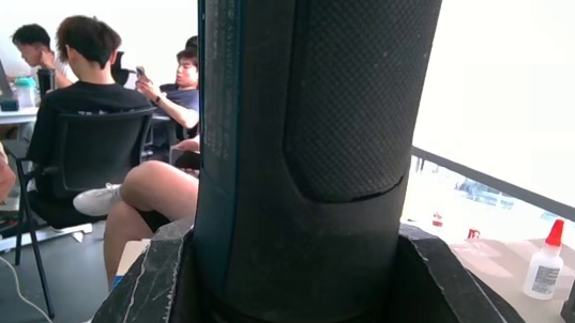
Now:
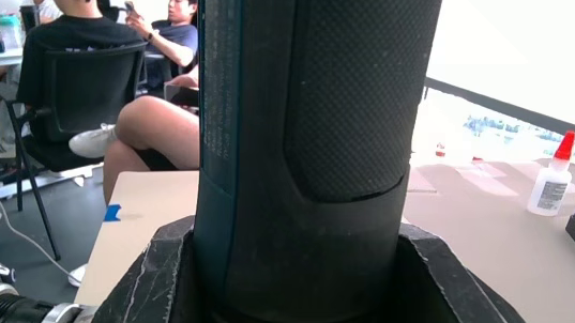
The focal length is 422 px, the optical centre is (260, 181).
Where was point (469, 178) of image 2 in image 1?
[465, 257]
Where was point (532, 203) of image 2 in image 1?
[527, 286]
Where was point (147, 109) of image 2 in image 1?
[152, 173]
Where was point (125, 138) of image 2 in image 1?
[130, 199]
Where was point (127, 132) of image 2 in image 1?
[132, 193]
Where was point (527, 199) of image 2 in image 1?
[522, 281]
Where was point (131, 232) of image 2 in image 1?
hidden
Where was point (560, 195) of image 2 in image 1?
[553, 279]
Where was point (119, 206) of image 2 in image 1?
hidden
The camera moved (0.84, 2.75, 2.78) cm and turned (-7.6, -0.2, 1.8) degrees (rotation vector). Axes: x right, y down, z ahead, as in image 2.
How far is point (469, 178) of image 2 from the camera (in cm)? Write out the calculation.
In image 1: (465, 257)
Lens distortion: small
Without the rotation = (465, 257) rotated by (7.6, 0.2, -1.8) degrees = (465, 194)
Disparity in y = 194 − 178 = 16 px
Pixels from centre = 194 − 181 = 13 px
Depth = (focal length × move down − pixels from centre × move ahead) / disparity = (422 × 2.75 − 13 × 2.78) / 16 = (1160.5 − 36.14) / 16 = 1124.36 / 16 = 70.3 cm
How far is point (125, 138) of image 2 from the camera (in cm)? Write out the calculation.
In image 1: (130, 199)
Lens distortion: small
Without the rotation = (130, 199) rotated by (7.6, 0.2, -1.8) degrees = (131, 147)
Disparity in y = 147 − 138 = 9 px, too small to triangulate
Depth by eye ≈ 126.9 cm
